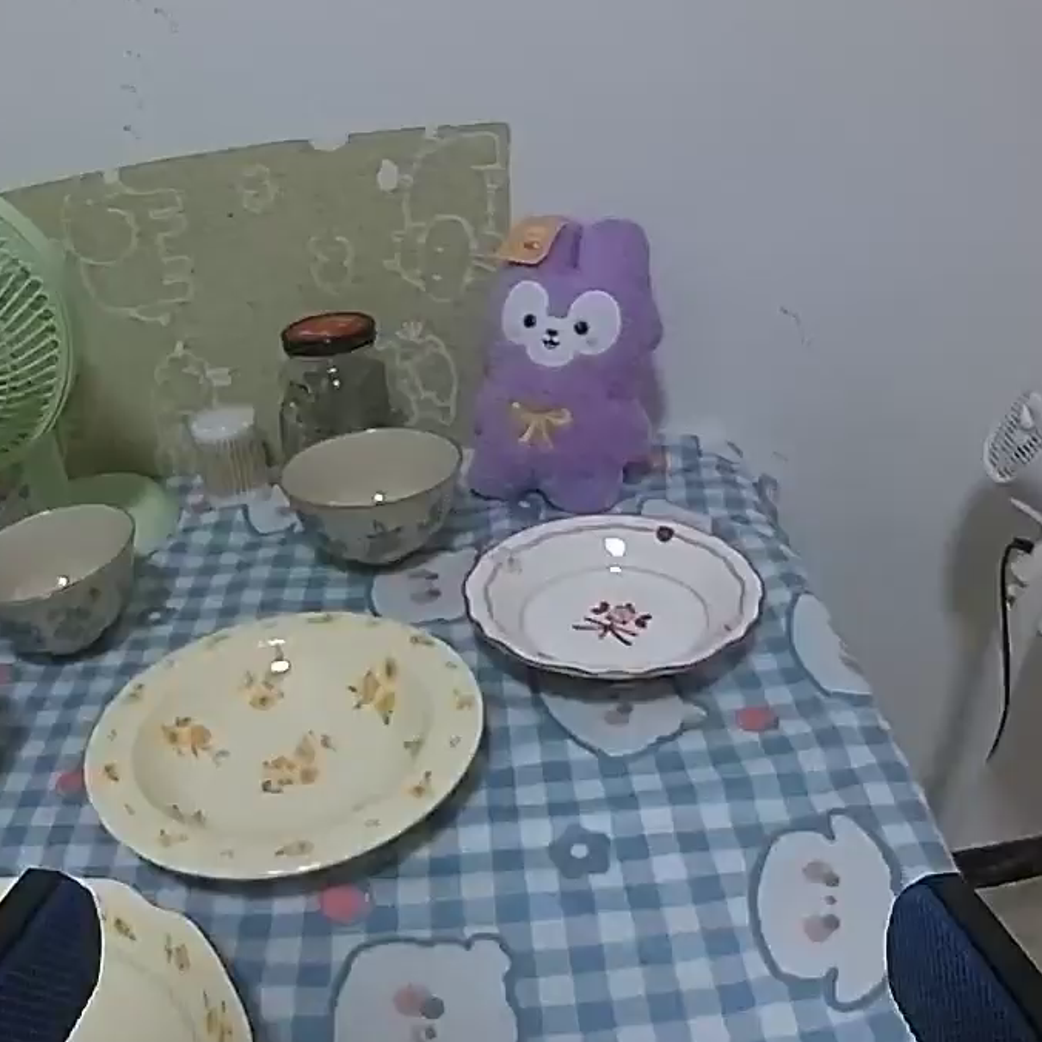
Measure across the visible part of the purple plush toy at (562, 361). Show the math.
Real size ≈ 12.1 cm
Opposite edges: (488, 355), (651, 370)
Apparent size = sqrt((651 - 488)^2 + (370 - 355)^2) = 164 px
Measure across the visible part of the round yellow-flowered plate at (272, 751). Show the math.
Real size ≈ 20.3 cm
Opposite edges: (88, 794), (480, 696)
Apparent size = sqrt((480 - 88)^2 + (794 - 696)^2) = 404 px
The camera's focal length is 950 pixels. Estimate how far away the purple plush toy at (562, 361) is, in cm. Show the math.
Depth = focal length * real size / apparent size = 950 * 12.1 / 164 = 70.1 cm
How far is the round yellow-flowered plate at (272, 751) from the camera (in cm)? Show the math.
Depth = focal length * real size / apparent size = 950 * 20.3 / 404 = 47.7 cm
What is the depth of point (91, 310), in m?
0.726
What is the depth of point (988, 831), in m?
1.142
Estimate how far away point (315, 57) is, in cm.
62.7
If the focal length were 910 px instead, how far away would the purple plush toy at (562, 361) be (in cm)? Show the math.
Depth = focal length * real size / apparent size = 910 * 12.1 / 164 = 67.1 cm
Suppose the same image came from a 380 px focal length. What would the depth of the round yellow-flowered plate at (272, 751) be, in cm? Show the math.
Depth = focal length * real size / apparent size = 380 * 20.3 / 404 = 19.1 cm
